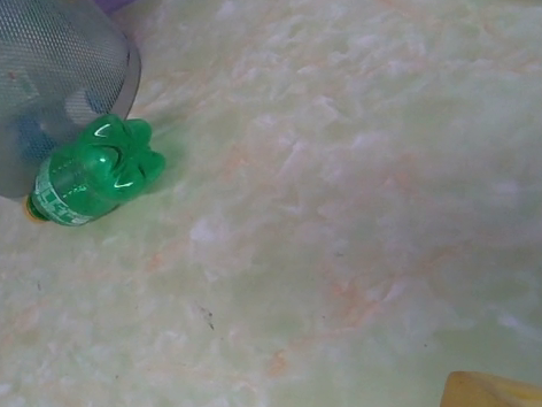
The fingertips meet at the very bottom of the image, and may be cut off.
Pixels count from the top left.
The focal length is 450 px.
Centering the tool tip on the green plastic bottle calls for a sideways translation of 83 mm to the left.
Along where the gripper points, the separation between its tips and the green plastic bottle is 229 mm.
